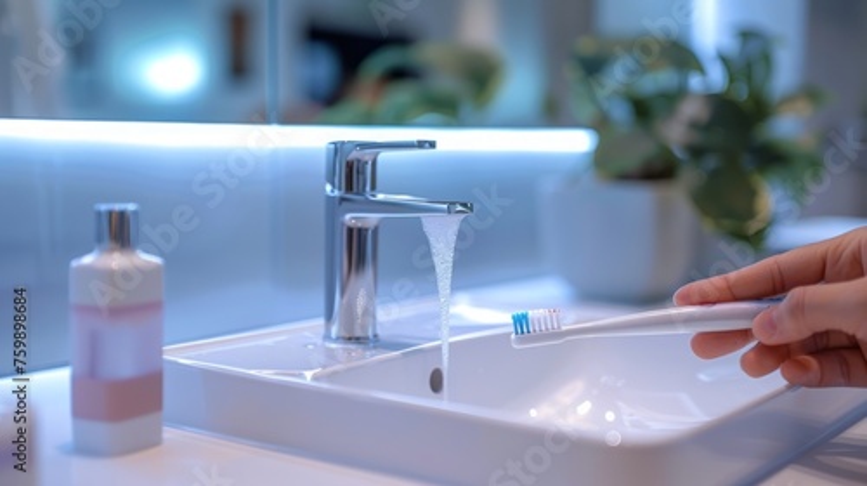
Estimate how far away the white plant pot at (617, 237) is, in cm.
145.1
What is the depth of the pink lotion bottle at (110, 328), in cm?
70.3
